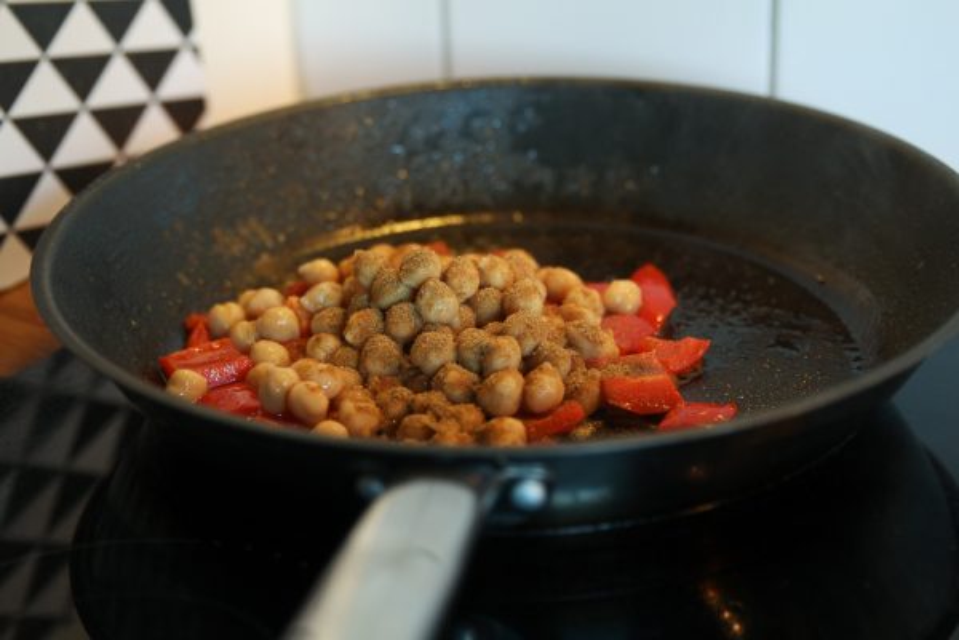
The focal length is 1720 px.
| the diced red bell pepper at (210, 362) distance to camera | 49.0 centimetres |
| deeper of point (883, 248) and point (181, 522) | point (883, 248) |
| lens-to-point (820, 316) distance | 51.0 centimetres |
| camera range to point (867, 461) | 44.8 centimetres |
